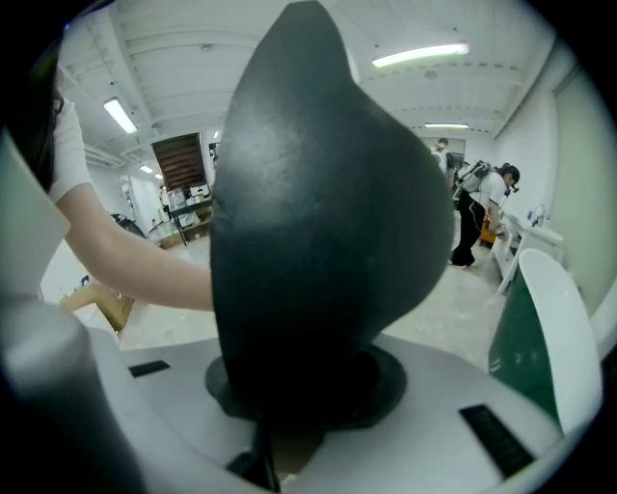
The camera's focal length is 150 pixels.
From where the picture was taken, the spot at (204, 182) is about 372 centimetres away.
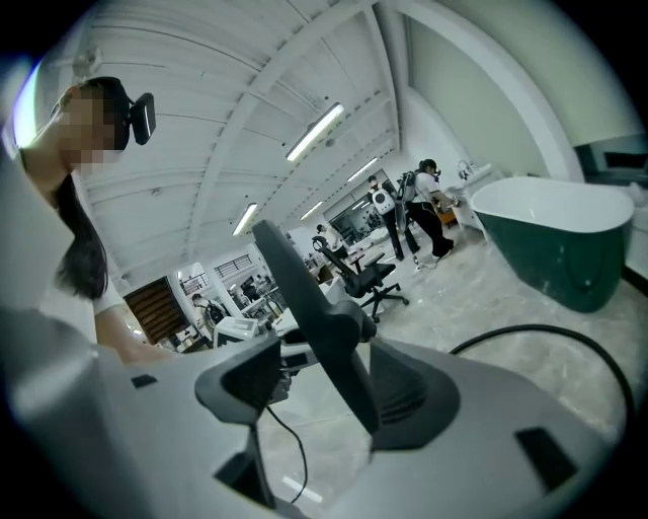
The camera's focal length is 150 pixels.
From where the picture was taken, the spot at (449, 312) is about 102 centimetres away.
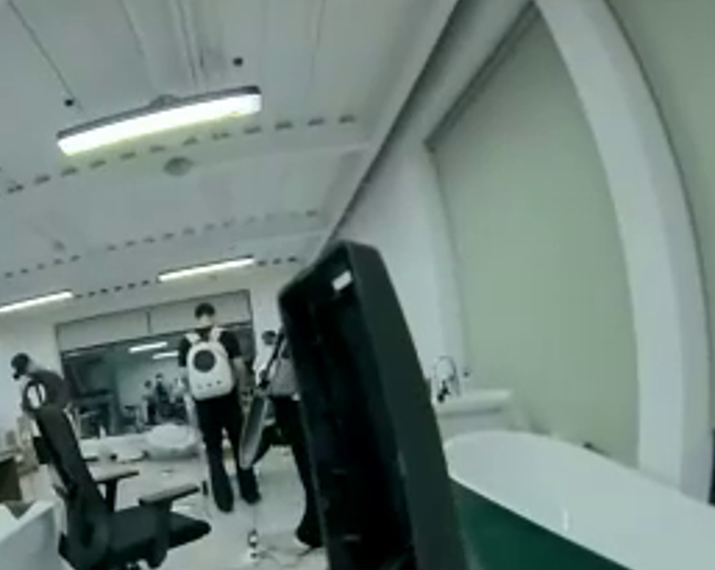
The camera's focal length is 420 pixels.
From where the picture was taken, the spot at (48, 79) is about 206 centimetres away.
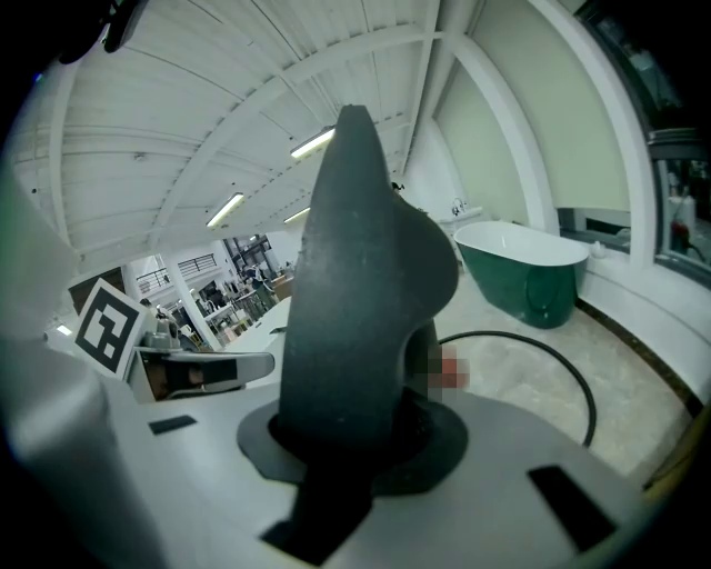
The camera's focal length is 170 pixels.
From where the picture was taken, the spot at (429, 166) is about 294 centimetres away.
